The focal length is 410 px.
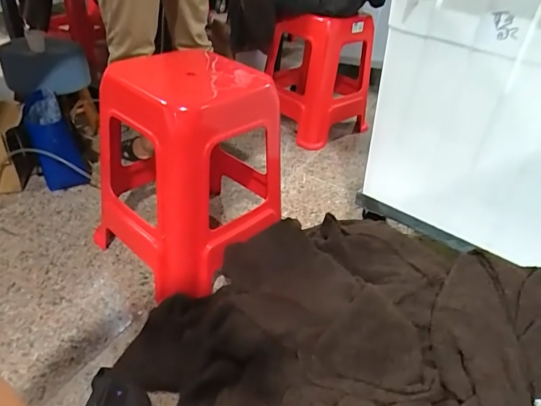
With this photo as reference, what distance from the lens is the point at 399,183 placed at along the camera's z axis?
1096 millimetres

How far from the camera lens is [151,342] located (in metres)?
0.887

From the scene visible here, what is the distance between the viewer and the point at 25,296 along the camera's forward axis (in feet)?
3.381

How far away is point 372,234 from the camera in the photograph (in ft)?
3.360

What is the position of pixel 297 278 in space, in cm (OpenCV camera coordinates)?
(5.9, 16.2, 89.5)

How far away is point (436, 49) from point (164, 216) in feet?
2.312

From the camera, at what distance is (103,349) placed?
91.9cm

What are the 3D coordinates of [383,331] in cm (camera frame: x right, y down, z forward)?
(20.9, 23.9, 76.9)

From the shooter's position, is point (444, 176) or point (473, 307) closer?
point (473, 307)

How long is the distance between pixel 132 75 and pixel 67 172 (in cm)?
44.5

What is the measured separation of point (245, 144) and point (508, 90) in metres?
1.128

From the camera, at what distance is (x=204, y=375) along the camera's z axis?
824 mm

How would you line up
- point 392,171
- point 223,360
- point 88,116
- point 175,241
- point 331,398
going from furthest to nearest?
point 88,116
point 392,171
point 175,241
point 223,360
point 331,398

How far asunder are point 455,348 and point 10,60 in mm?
1711

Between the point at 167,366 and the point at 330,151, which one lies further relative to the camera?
the point at 330,151

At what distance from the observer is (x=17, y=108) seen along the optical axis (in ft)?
4.334

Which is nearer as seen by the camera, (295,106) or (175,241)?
(175,241)

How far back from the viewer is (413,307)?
0.863m

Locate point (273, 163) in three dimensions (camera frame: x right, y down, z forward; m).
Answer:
(0.007, -0.109, 1.139)

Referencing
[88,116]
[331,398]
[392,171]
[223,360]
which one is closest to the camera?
[331,398]

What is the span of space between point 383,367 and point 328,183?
2.972ft

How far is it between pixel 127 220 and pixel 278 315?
0.465 meters

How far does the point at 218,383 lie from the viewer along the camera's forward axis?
2.643 ft
